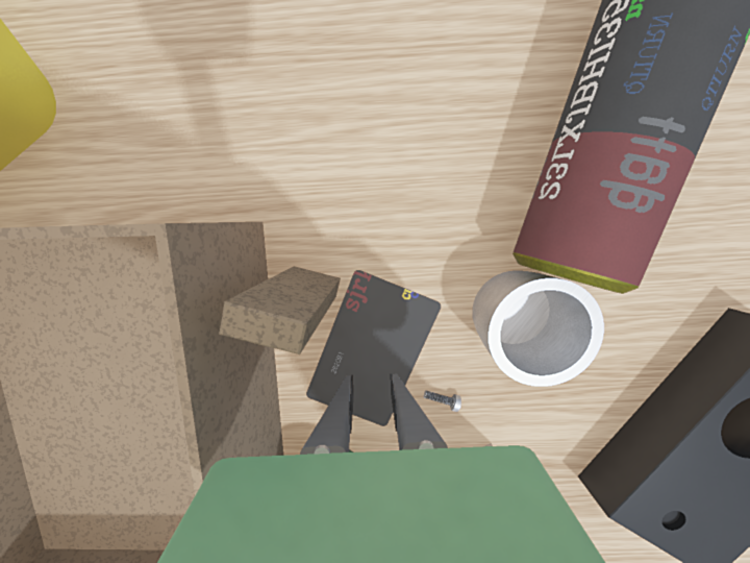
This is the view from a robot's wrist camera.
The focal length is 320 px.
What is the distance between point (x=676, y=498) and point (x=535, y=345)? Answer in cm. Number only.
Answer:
10.8
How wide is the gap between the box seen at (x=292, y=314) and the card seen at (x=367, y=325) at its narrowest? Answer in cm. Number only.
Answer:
0.4
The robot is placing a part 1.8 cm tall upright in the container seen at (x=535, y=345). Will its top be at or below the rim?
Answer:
Yes.
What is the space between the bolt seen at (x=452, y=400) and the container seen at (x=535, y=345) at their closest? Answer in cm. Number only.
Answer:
3.5
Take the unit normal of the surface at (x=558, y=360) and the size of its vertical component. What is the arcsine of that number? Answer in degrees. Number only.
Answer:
1
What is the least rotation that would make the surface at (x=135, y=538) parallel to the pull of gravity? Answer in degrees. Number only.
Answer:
90
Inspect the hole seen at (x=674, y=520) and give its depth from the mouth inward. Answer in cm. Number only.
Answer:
0.4
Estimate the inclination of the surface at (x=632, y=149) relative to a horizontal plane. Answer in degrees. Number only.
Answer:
20
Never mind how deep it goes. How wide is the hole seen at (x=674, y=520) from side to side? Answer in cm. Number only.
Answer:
1.3
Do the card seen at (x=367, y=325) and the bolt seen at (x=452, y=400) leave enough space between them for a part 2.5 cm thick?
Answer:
No.
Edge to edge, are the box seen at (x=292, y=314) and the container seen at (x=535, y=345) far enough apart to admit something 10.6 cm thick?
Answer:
No.
